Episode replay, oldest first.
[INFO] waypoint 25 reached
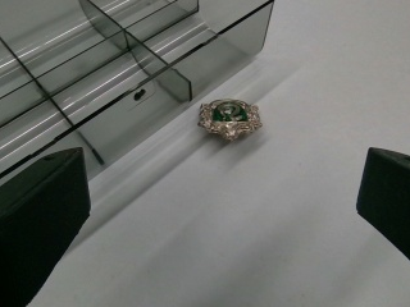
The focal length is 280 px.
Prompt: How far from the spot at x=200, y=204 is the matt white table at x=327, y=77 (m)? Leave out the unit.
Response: 0.117

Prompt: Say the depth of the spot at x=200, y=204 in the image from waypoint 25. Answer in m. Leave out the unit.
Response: 0.138

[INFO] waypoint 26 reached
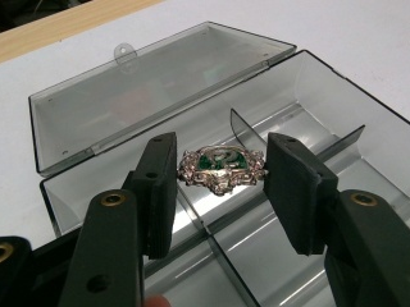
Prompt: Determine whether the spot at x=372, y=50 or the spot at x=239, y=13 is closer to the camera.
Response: spot at x=372, y=50

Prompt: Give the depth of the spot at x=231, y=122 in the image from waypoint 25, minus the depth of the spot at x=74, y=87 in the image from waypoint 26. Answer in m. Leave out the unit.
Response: -0.093

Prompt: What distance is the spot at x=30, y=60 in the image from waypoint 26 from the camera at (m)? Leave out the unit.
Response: 0.270

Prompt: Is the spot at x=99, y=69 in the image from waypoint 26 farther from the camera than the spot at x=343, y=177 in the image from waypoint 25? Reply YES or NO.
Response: YES

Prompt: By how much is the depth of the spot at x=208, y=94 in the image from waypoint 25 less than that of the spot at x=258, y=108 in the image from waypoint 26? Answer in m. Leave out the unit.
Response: 0.040

